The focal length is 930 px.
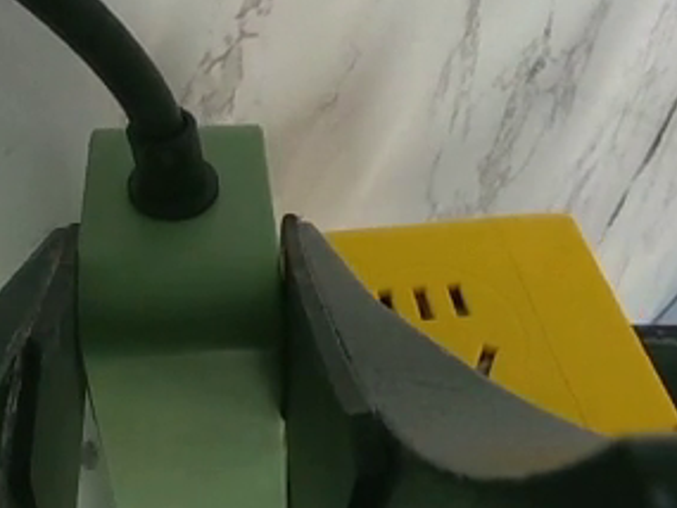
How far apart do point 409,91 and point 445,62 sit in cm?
1.7

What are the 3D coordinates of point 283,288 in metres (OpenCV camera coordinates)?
(-0.008, 0.005, 0.131)

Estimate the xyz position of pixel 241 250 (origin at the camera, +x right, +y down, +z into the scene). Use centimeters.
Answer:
(-1.4, -0.1, 13.1)

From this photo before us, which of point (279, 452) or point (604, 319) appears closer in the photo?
point (279, 452)

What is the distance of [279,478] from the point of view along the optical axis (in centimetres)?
15.0

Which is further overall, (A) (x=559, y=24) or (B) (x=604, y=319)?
(A) (x=559, y=24)

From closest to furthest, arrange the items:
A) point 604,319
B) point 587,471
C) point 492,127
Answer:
point 587,471
point 604,319
point 492,127

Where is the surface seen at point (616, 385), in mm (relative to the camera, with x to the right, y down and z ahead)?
(45, 21, 165)

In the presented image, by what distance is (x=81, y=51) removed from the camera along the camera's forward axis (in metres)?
0.11

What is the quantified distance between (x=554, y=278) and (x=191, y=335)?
7.9 cm

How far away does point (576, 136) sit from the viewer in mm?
380

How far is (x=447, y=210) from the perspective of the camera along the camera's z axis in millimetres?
310

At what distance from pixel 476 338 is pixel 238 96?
2.69 inches

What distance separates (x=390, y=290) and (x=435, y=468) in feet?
0.37

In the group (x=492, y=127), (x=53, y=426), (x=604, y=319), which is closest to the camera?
(x=53, y=426)

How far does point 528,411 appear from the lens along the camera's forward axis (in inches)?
3.31

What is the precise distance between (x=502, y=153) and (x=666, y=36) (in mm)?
143

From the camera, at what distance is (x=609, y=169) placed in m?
0.44

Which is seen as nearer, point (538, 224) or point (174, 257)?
point (174, 257)

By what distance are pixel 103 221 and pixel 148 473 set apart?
0.04m

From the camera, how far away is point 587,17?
33.3 centimetres

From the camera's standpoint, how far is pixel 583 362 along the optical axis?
16.7 centimetres

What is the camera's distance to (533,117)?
0.33m
